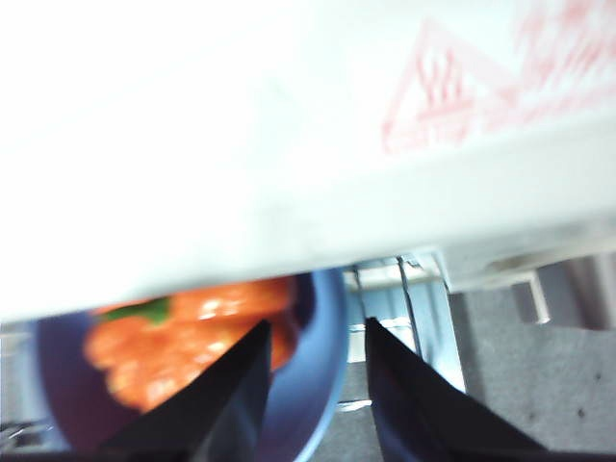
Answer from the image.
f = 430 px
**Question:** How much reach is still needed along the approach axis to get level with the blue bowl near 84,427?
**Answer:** around 2.7 cm

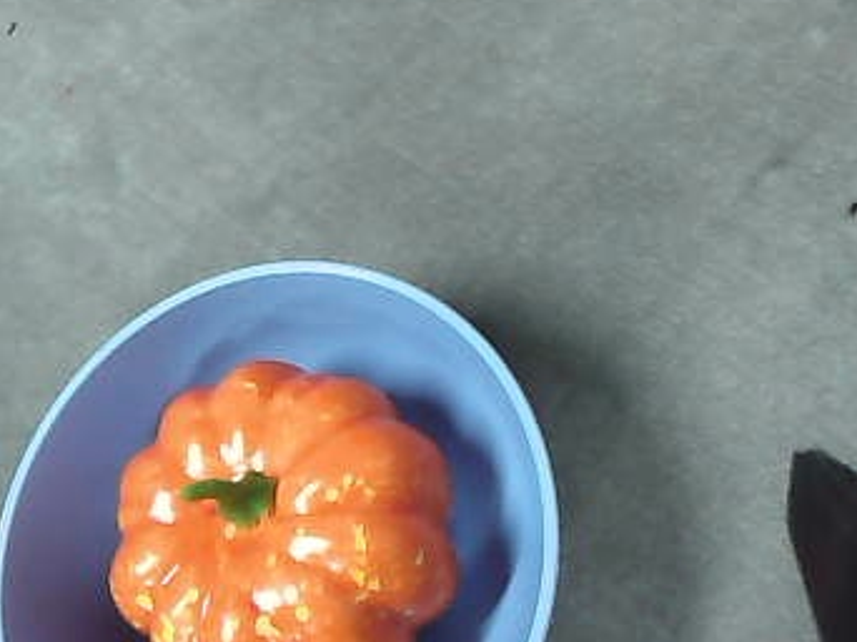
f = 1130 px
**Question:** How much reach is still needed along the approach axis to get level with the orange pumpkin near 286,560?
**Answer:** around 10.0 cm

